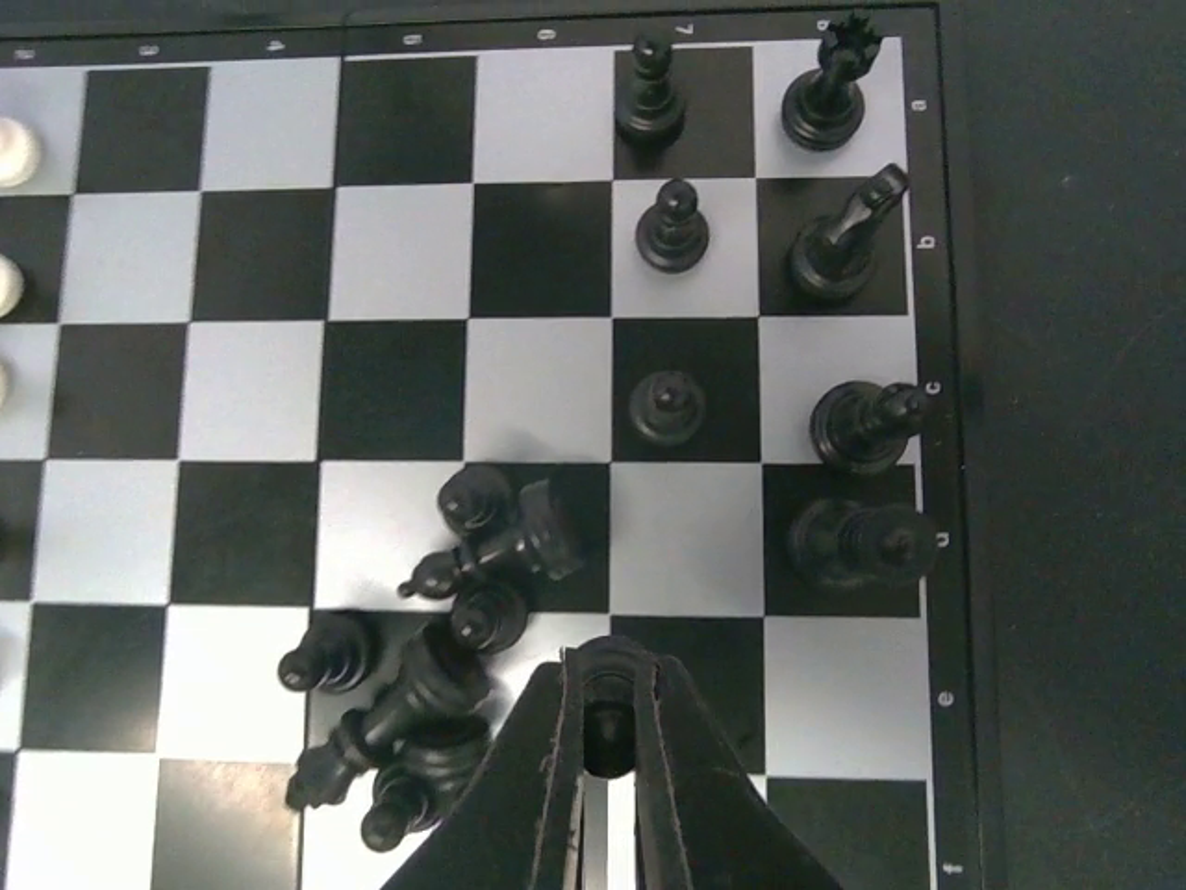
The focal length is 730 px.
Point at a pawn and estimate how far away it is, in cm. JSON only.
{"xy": [673, 227], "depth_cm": 14.3}
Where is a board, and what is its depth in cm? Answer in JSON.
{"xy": [330, 264], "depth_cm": 16.3}
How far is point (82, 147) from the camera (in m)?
0.171
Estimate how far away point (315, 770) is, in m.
0.139
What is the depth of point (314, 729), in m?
0.151
